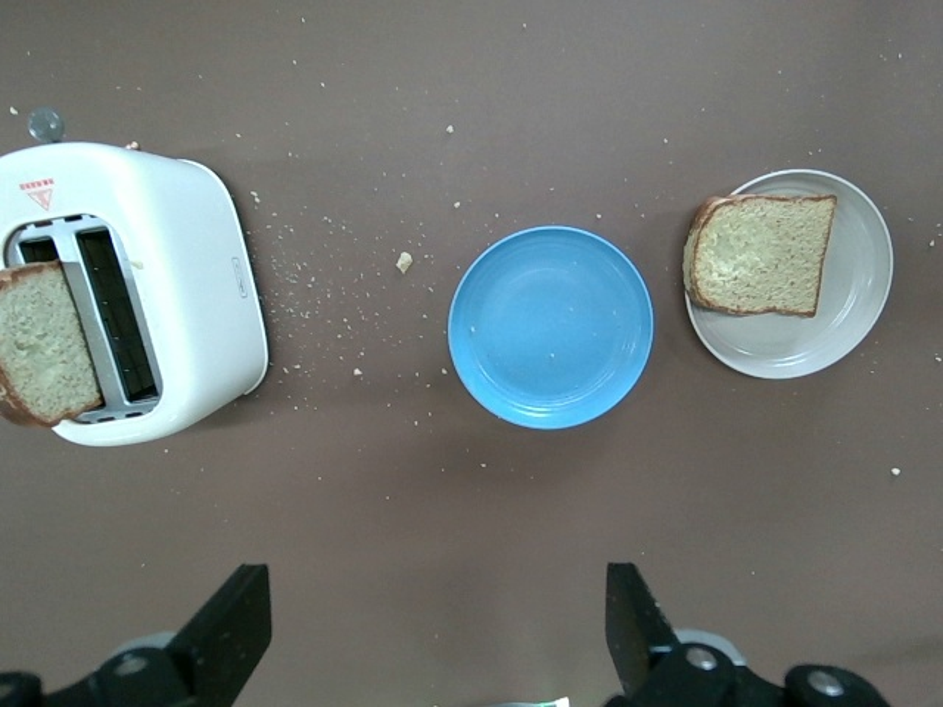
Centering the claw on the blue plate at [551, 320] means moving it 3 inches right and 3 inches up.
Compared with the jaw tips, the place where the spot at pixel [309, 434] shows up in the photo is higher.
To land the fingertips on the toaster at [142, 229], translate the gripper 9 inches left, 5 inches up and 10 inches forward.
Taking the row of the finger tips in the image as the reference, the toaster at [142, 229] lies above it.
